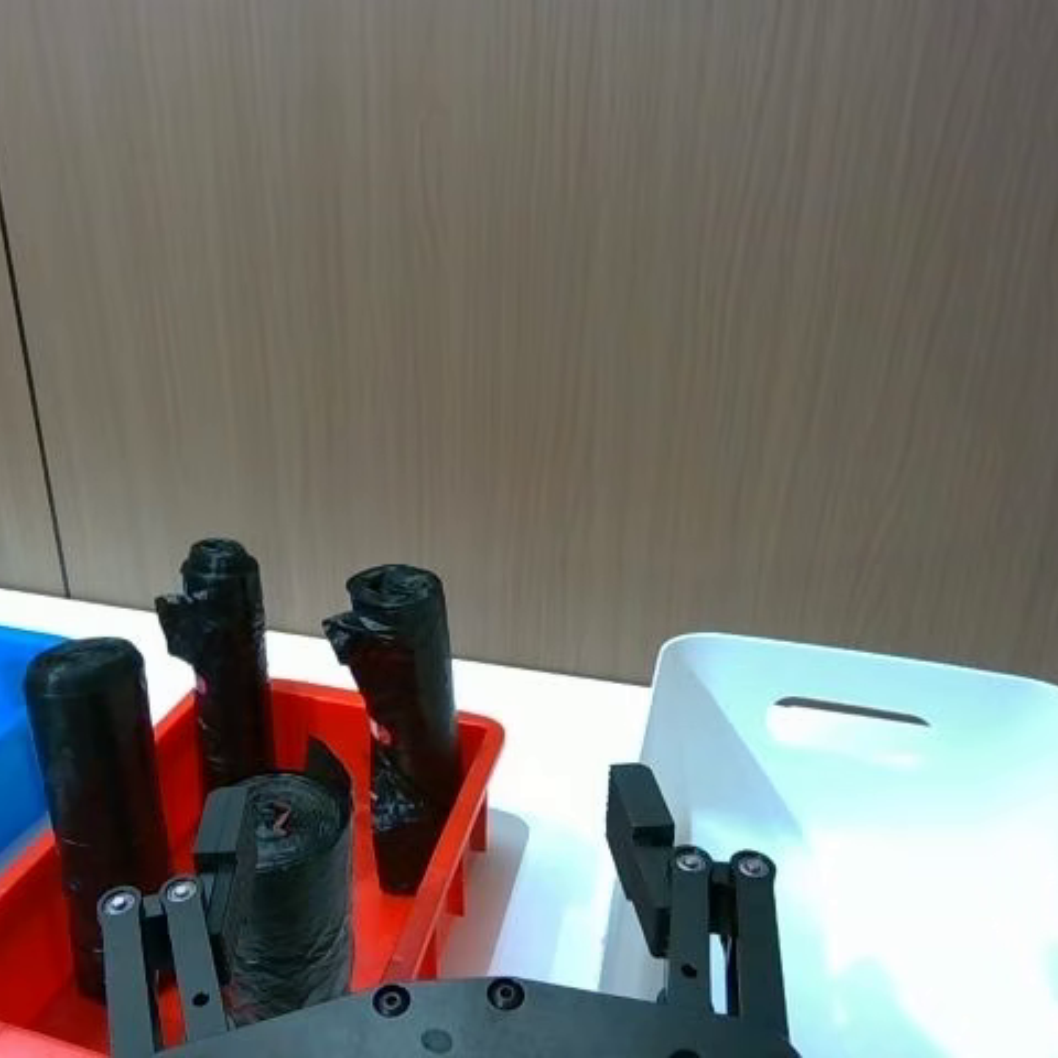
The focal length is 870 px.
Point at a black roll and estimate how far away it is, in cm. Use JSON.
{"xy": [89, 699], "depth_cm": 32.5}
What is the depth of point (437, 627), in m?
0.392
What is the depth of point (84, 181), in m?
0.620
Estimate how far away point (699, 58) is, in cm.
48.1
